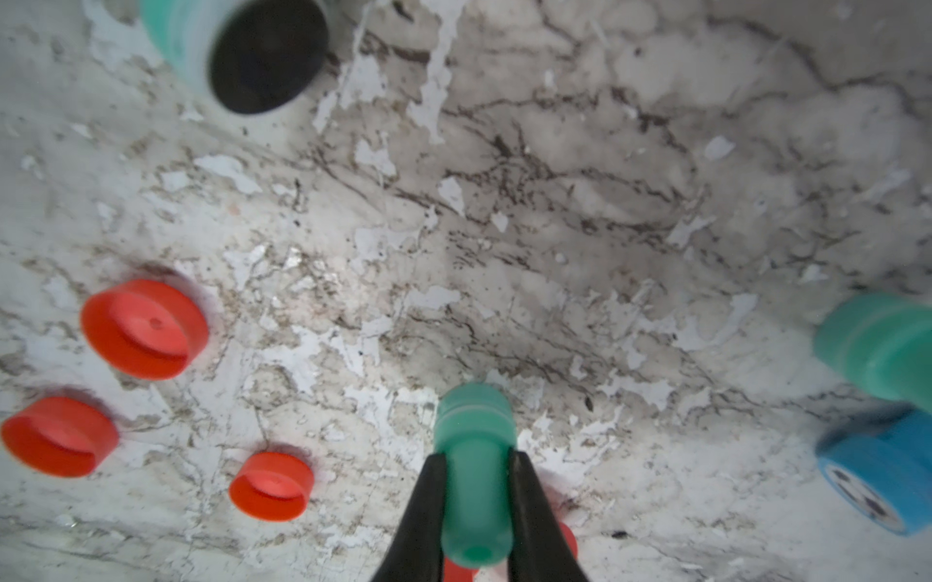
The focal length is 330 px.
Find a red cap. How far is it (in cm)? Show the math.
Position in the image: (143, 326)
Endpoints: (109, 363), (176, 290)
Size in the image = √((176 − 109)² + (363 − 290)²) = 99 px
Real size ≈ 2.8 cm
Distance from the camera = focal length × real size ÷ size in the image = 330 × 2.8 ÷ 99 = 9.3 cm
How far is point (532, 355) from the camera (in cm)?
10.3
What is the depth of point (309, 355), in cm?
10.0
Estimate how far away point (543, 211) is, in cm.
8.4
